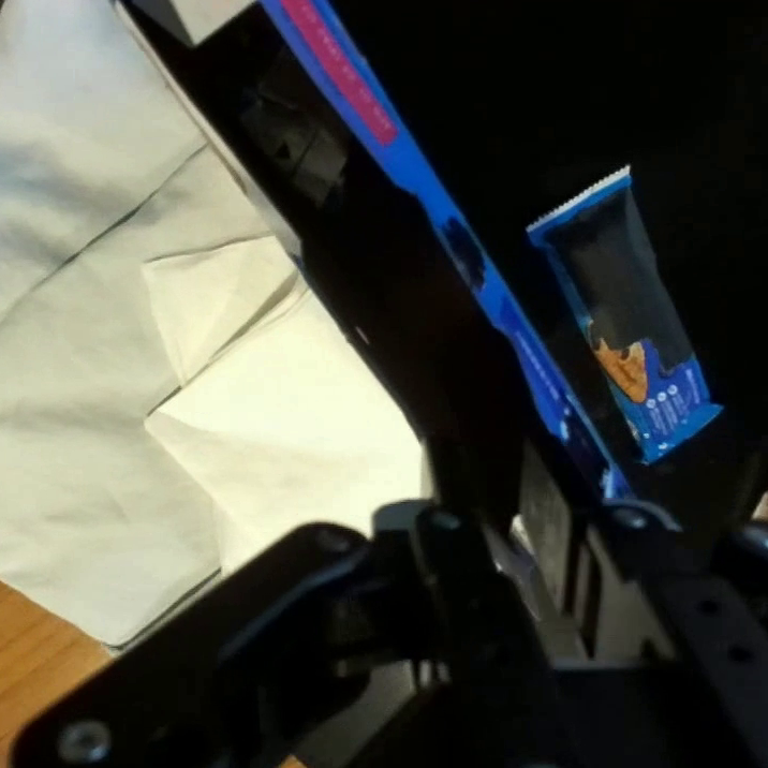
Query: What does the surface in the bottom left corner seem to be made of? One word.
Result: Wood
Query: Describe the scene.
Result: A black gripper reaches in from the bottom of the view, near a long dark item with a blue and pink edge. To the right, a blue snack wrapper lies on a black surface. On the left is a pale, creased, folded sheet of material, with a bit of wooden surface showing below it.
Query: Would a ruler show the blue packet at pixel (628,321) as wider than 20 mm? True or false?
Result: True.
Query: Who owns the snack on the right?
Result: I can't tell from the photo who owns it.
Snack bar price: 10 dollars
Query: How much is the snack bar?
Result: 10 dollars
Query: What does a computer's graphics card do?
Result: It processes and renders the images shown on the display.
